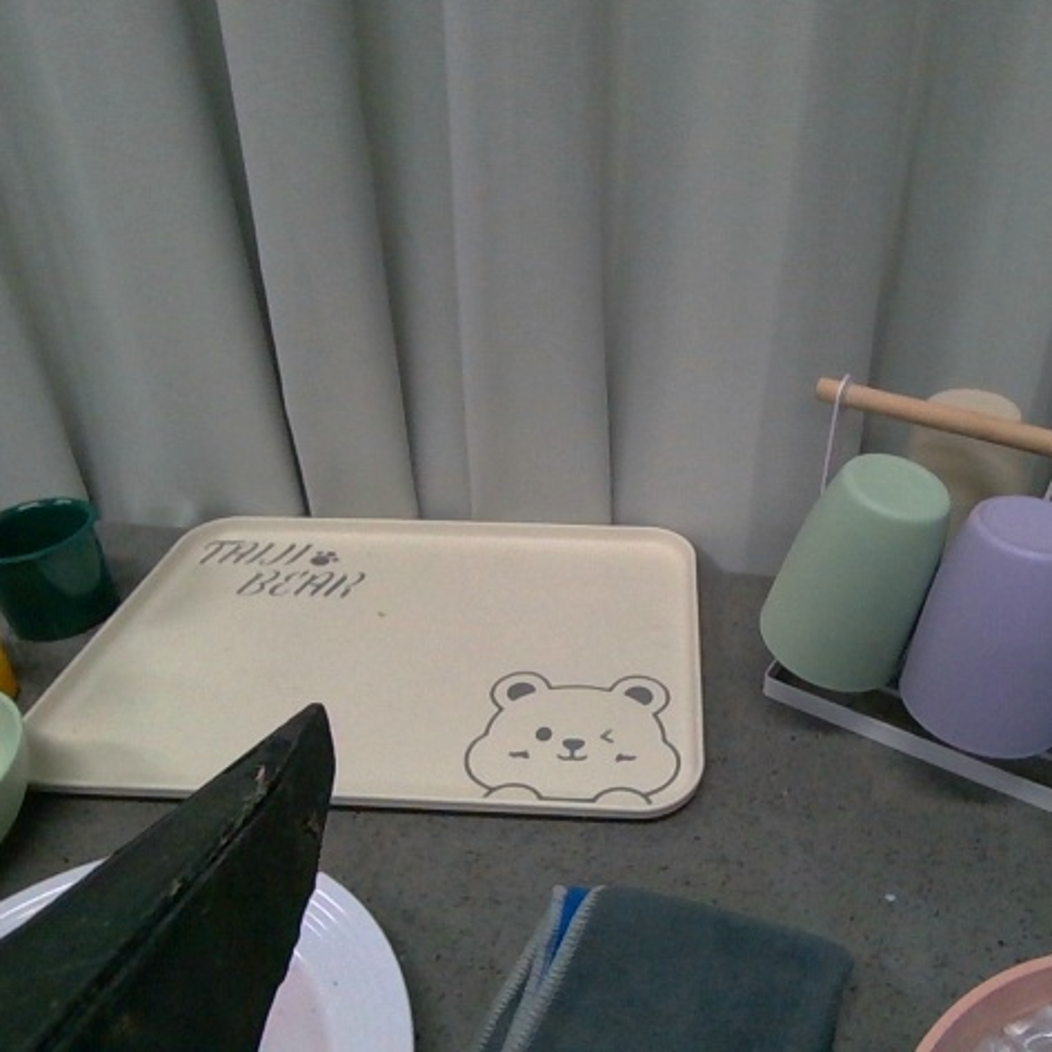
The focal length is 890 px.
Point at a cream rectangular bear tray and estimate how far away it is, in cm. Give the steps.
Position in the image: (430, 654)
Edge pixels: (81, 653), (701, 676)
Size in pixels = √((701 - 81)² + (676 - 653)²) = 620 px
Real size ≈ 38.2 cm
Depth = focal length · real size / size in pixels = 890 · 38.2 / 620 = 54.8 cm
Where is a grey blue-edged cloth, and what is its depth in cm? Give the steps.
Position in the image: (672, 973)
Edge pixels: (514, 968), (850, 968)
Size in pixels = 850 - 514 = 336 px
Real size ≈ 13.7 cm
Depth = focal length · real size / size in pixels = 890 · 13.7 / 336 = 36.3 cm
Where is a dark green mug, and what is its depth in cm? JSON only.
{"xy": [38, 568], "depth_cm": 54.1}
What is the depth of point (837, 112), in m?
0.481
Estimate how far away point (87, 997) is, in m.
0.061
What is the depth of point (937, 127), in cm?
51.8
